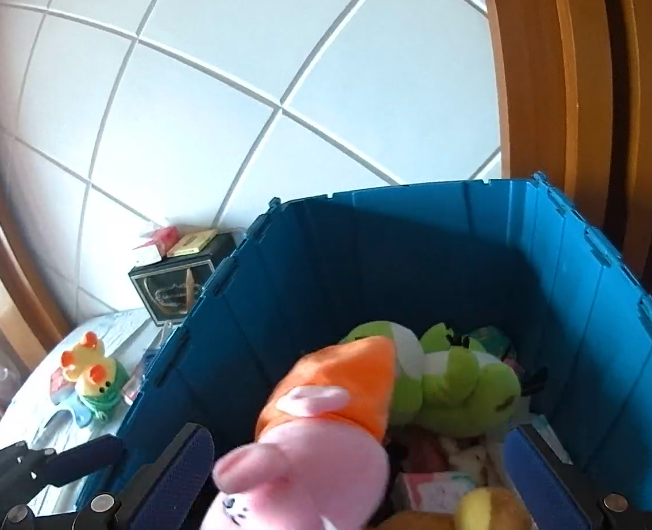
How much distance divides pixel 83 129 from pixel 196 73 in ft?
1.263

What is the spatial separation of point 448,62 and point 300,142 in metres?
0.351

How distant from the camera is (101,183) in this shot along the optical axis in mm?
839

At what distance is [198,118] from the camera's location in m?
0.728

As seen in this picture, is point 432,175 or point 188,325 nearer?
point 188,325

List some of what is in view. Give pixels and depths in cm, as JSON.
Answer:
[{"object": "pink pig plush", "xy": [302, 481], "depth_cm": 15.3}]

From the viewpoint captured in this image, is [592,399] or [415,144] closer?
[592,399]

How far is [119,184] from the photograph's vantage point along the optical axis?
835 mm

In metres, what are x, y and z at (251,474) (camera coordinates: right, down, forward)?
(-0.040, 0.103, 0.153)

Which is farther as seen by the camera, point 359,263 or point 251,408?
point 359,263

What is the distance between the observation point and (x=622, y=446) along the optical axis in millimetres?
178

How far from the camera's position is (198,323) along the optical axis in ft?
1.001

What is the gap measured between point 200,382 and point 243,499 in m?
0.150

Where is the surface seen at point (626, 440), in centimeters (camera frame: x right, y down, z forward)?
(23.4, 12.7, 17.5)

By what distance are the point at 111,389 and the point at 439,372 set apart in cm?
67.1

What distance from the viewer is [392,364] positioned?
266 mm

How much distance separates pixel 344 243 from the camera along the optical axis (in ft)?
1.825

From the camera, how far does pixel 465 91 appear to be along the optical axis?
0.617m
